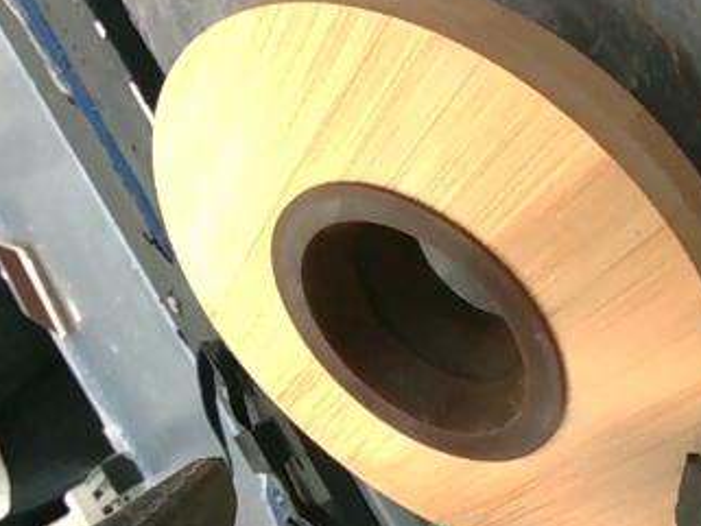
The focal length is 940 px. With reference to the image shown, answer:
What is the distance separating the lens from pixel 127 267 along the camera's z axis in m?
0.474

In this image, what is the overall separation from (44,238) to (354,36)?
1.774ft

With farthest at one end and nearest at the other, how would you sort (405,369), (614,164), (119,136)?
1. (119,136)
2. (405,369)
3. (614,164)

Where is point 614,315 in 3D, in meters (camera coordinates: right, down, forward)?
(0.038, 0.007, 0.131)

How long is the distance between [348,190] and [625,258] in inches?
1.87

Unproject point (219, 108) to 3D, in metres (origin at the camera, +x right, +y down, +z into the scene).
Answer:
(-0.021, -0.025, 0.165)

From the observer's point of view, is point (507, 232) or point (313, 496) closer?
point (507, 232)

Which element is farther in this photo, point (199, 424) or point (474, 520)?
point (199, 424)

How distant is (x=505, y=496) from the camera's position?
0.175 meters

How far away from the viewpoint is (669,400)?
5.26 inches

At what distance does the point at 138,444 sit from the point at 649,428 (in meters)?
0.620

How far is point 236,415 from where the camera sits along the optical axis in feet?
1.273

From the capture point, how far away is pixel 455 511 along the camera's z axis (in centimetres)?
19.0

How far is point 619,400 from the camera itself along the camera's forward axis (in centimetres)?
14.0

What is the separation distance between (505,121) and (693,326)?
3.8cm

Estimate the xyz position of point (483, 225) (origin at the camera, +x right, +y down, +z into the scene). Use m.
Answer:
(0.020, -0.005, 0.138)

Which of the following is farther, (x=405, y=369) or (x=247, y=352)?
(x=247, y=352)

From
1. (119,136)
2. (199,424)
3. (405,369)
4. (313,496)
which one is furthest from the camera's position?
(199,424)

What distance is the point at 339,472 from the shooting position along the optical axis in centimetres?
34.0

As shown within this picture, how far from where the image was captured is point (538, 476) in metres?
0.164

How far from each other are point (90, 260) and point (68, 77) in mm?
166

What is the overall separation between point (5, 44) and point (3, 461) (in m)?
0.755

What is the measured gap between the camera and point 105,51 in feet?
1.163
